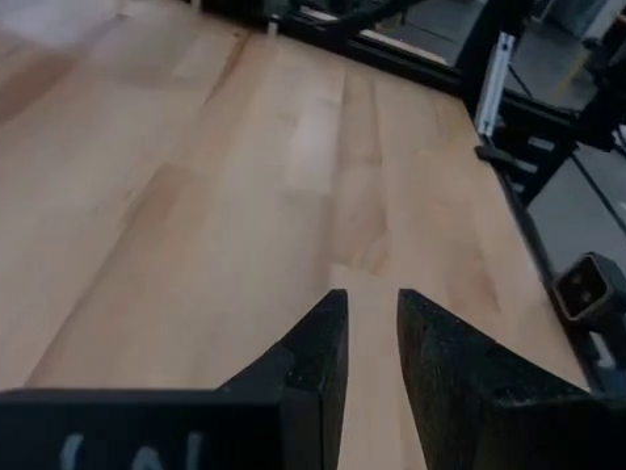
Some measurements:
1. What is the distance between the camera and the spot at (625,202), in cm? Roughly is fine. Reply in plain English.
Along the camera's viewing axis, the spot at (625,202) is 280 cm out.
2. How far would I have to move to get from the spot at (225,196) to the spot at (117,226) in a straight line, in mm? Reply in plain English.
The spot at (117,226) lies at a distance from the spot at (225,196) of about 81 mm.
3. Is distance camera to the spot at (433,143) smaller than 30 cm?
no
